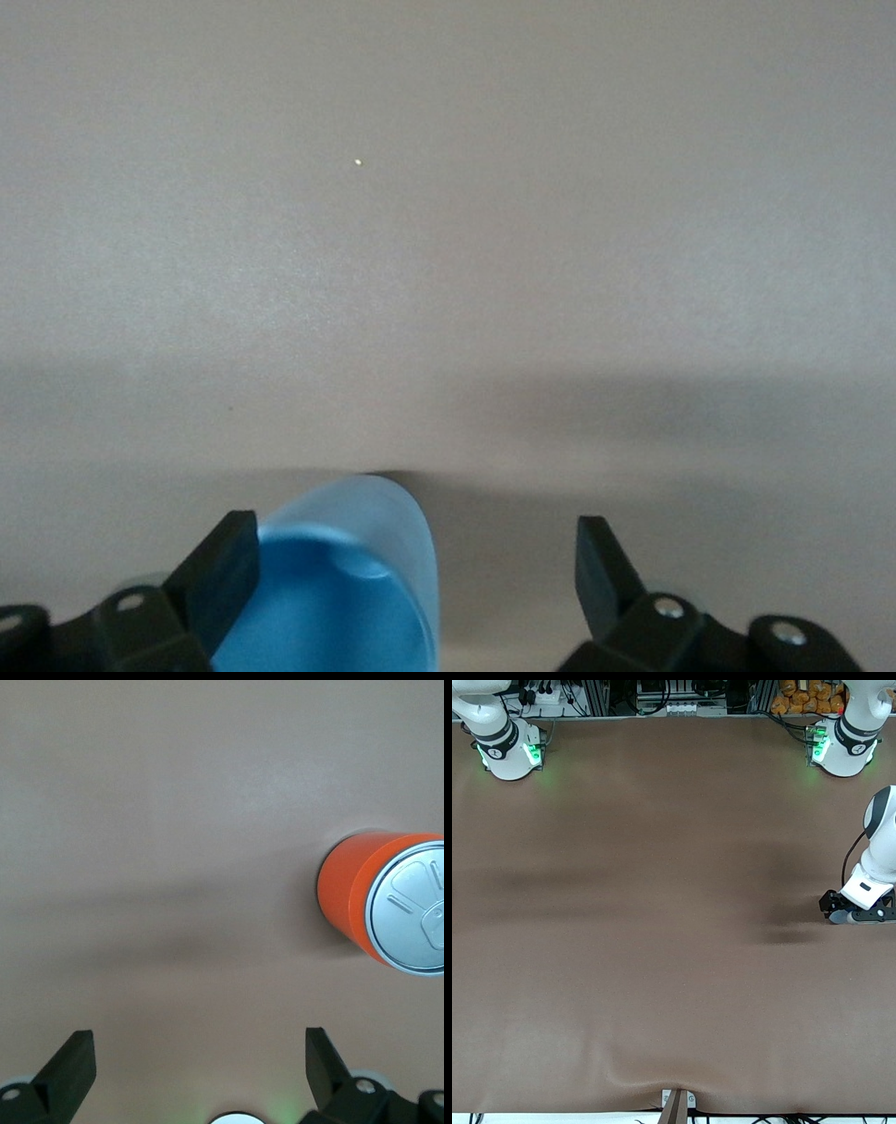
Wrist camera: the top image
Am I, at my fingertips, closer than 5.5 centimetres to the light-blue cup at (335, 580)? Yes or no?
no

